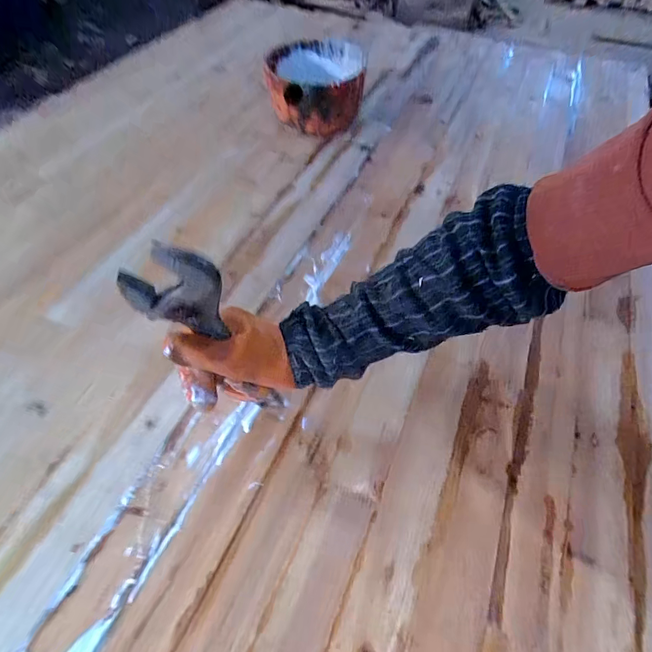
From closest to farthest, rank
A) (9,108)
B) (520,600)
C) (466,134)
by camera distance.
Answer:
(520,600) → (466,134) → (9,108)

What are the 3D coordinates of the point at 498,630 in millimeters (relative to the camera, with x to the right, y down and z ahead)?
(146, 258, 331)

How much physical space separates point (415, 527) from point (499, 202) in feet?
1.00

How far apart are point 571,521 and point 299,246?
18.84 inches

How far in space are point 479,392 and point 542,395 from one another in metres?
0.07

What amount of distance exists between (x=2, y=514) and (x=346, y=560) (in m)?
0.34

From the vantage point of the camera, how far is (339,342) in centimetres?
33.3

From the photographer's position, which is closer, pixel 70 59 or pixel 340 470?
pixel 340 470

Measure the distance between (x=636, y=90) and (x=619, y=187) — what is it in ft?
4.09

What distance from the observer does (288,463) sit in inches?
16.54

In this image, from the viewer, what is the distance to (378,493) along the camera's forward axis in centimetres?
39.9

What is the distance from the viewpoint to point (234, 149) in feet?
2.51

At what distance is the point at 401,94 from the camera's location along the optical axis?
933 mm

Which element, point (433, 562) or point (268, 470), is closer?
point (433, 562)

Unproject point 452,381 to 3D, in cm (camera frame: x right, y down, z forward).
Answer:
(15.5, 6.8, 47.8)

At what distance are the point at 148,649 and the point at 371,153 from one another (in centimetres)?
79.3

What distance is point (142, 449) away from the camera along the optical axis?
0.42m

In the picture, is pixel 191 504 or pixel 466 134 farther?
pixel 466 134

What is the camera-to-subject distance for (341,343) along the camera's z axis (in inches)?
13.15

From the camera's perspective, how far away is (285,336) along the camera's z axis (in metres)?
0.34

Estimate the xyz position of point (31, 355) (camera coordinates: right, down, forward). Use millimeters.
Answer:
(-372, 38, 494)

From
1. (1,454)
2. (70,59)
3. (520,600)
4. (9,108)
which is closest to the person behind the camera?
(520,600)

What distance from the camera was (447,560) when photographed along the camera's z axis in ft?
1.19
